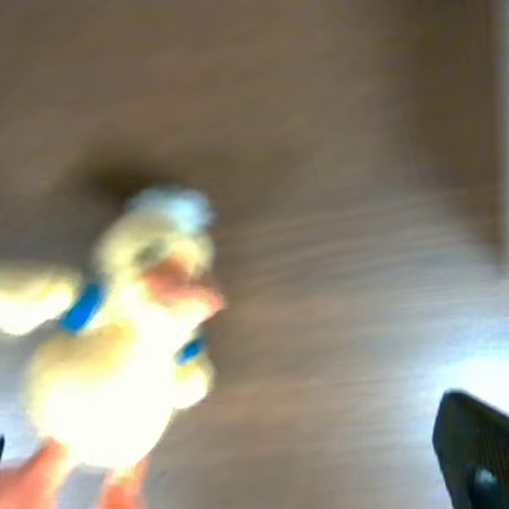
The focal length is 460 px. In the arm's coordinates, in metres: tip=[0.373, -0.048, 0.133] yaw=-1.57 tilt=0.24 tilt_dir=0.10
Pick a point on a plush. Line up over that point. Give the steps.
Plush: at (122, 369)
Spot straight below the gripper: (227, 258)
Error right in the picture: about -0.042 m
Error up in the picture: about -0.033 m
Picture right, in the arm's axes = (cos(yaw), sin(yaw)) = (cos(-1.57), sin(-1.57)) = (0.001, -1.000)
Picture up, in the arm's axes = (-sin(yaw), cos(yaw)) = (1.000, 0.001)
Move = error right * picture right + error up * picture up = -0.042 * (0.001, -1.000) + (-0.033) * (1.000, 0.001) = (-0.033, 0.042) m
Goal = tip + move = (0.373, -0.048) + (-0.033, 0.042) = (0.340, -0.006) m
Length of the move = sqrt((-0.033)^2 + 0.042^2) = 0.053 m
Already lined up (within 0.02 m)? 0.053 >= 0.02, so no
